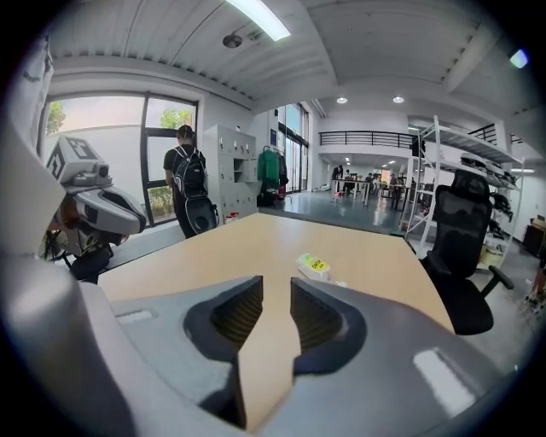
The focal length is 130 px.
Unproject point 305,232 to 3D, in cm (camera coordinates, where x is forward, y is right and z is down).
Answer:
(66.5, 15.2, 9.1)

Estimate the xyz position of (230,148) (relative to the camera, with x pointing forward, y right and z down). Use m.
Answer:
(1.745, -0.695, -0.997)

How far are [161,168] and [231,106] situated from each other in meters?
1.69

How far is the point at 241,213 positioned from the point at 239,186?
47.7cm

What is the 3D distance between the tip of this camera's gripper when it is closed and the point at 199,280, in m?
0.35

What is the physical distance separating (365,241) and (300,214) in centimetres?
200.5

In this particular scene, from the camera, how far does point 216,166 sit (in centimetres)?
163.9

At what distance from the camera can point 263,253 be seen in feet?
1.59

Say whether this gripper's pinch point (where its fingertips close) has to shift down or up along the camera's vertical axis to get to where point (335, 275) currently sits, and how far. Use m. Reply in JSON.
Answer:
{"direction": "down", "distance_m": 0.136}

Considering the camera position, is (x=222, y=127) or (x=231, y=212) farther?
(x=231, y=212)

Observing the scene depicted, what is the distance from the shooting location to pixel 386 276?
32.6 cm

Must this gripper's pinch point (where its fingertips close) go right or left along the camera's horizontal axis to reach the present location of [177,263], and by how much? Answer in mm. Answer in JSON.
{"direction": "left", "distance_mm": 359}

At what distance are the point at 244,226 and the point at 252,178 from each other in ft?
5.15

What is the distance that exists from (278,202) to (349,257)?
3059 millimetres

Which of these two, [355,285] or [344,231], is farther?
[344,231]

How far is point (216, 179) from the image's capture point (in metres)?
1.70

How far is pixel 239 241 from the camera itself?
1.853ft

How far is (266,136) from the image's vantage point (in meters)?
2.93

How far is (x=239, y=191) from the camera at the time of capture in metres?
2.07

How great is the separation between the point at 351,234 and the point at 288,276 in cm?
45.8

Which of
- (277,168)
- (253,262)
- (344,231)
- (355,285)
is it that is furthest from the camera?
(277,168)

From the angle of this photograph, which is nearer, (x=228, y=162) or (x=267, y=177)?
(x=228, y=162)

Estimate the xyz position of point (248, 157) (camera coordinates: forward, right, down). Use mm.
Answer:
(2096, -493, -1006)

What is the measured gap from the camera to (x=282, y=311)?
25.4 cm

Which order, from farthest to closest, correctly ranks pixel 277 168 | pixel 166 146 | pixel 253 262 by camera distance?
pixel 277 168 → pixel 166 146 → pixel 253 262

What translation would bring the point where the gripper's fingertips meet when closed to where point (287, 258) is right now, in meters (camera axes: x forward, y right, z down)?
(0.349, 0.044, 0.104)

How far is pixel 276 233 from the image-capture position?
65.7 cm
